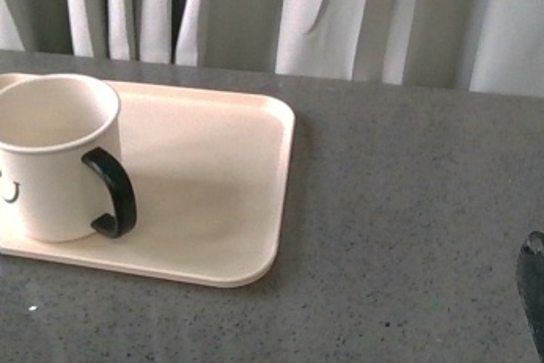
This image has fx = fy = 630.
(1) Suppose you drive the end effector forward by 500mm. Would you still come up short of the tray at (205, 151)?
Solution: No.
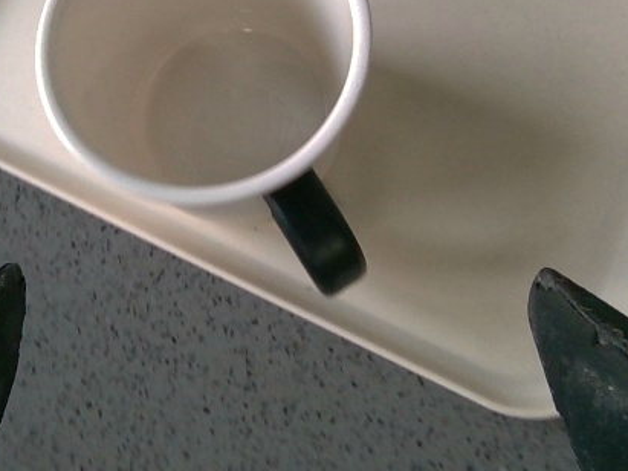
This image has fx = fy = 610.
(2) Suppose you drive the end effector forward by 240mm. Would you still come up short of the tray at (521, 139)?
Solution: No.
